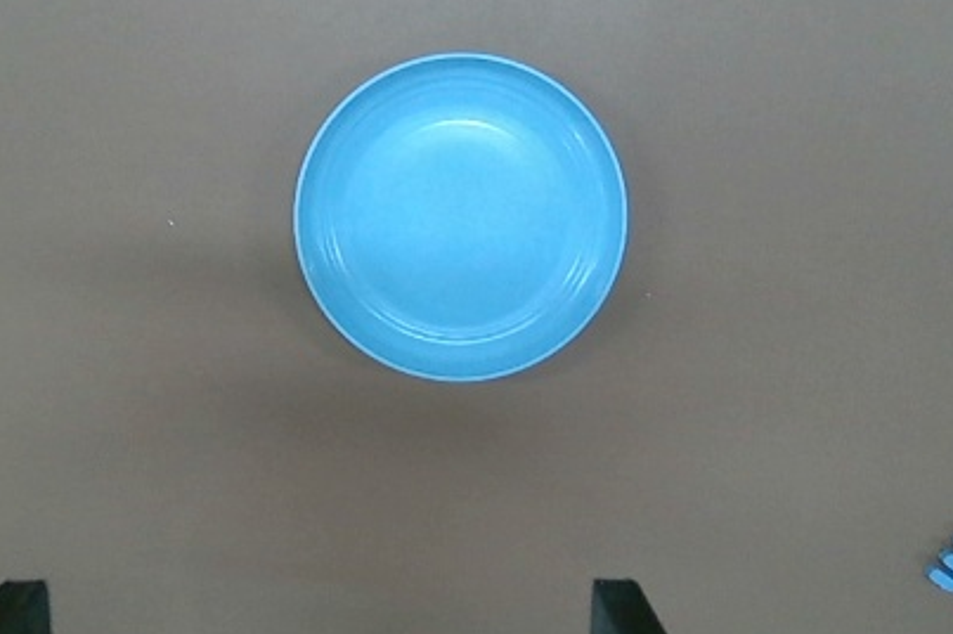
> Teleop check: in the wrist view, should I jog up or down to line up with the blue plate located at column 462, row 214, and how far, in cm?
up by 5.2 cm
> How far does the hand have to reach forward to get level with the blue plate located at column 462, row 214, in cm?
about 40.3 cm
> Would lining up on the blue plate located at column 462, row 214 mean heading right? (yes/no)
yes
